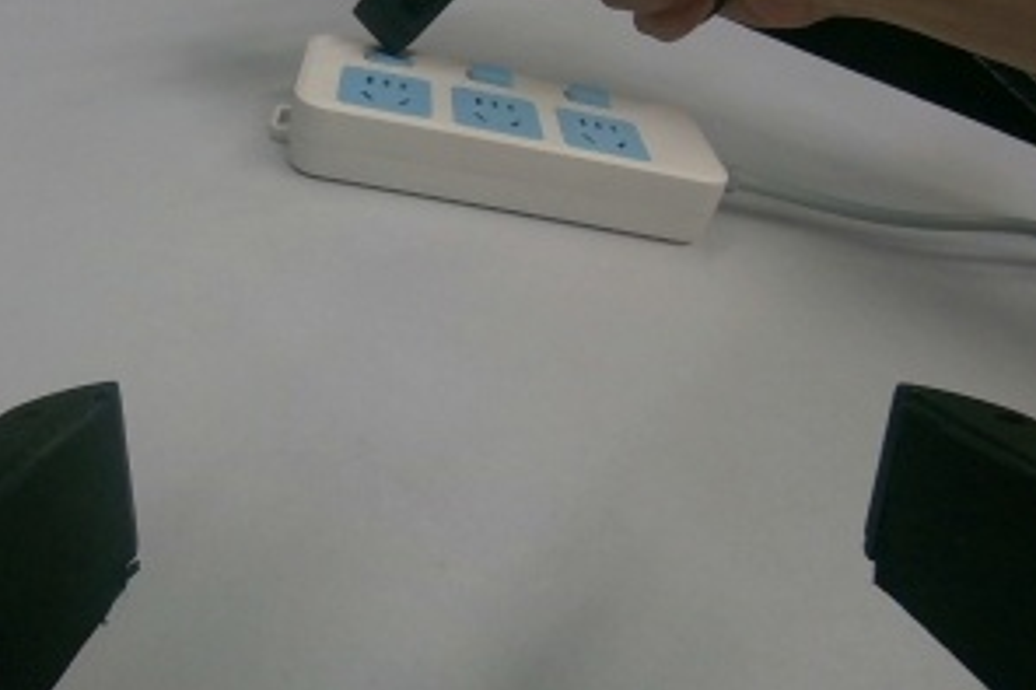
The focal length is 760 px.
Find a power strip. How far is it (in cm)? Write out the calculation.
Position in the image: (428, 124)
Edges: (295, 100), (726, 178)
Size in pixels = sqrt((726 - 295)**2 + (178 - 100)**2) = 438 px
Actual size ~ 16.2 cm
Depth = focal length * actual size / size in pixels = 760 * 16.2 / 438 = 28.1 cm
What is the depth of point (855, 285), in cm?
30.7
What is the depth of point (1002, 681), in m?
0.07
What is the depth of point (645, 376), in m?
0.24
